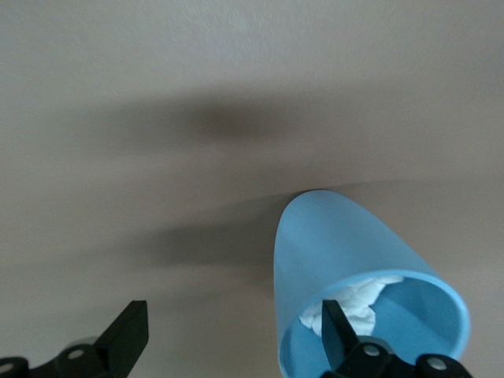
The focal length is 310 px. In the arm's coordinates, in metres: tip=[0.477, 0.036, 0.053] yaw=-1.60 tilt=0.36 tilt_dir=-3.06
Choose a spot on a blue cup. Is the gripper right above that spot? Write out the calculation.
Blue cup: at (333, 246)
Going straight down, the gripper lands at: (236, 245)
Offset right in the image ≈ 0.048 m
Offset up in the image ≈ 0.041 m
Image right, in the arm's axes = (cos(yaw), sin(yaw)) = (cos(-1.60), sin(-1.60)) = (-0.029, -1.000)
Image up, in the arm's axes = (-sin(yaw), cos(yaw)) = (1.000, -0.029)
Move = offset right × image right + offset up × image up = 0.048 × (-0.029, -1.000) + 0.041 × (1.000, -0.029) = (0.040, -0.049) m
Target = tip + move = (0.477, 0.036) + (0.040, -0.049) = (0.517, -0.013) m
Distance to move = √(0.040² + (-0.049)²) = 0.063 m
Lined up (within 0.02 m)? 0.063 ≥ 0.02, so no
